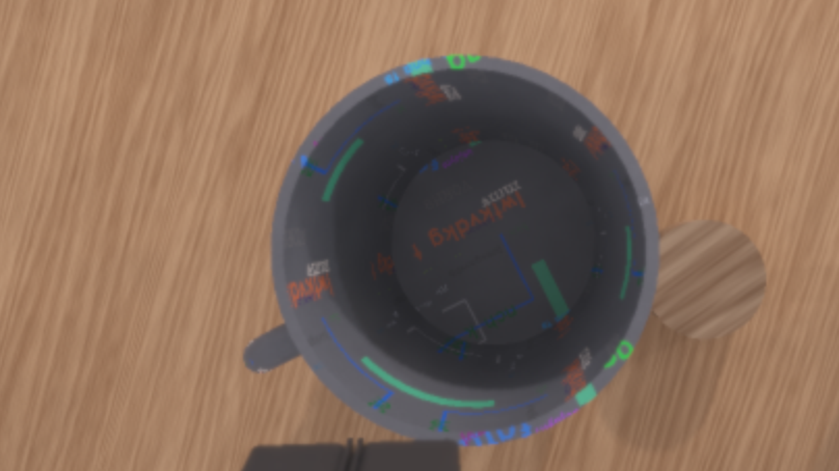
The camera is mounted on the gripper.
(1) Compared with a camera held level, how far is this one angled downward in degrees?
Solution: 80°
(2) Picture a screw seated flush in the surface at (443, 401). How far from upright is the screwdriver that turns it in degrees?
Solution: 85°
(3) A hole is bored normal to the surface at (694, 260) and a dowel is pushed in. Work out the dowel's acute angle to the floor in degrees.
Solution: 90°
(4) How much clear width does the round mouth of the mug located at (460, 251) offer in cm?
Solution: 8.9 centimetres
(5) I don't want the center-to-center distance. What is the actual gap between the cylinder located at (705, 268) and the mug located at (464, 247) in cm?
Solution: 1.1 centimetres
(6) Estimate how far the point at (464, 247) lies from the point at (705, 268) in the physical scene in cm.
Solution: 8.4 centimetres
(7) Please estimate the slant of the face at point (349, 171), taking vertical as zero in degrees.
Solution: 5°
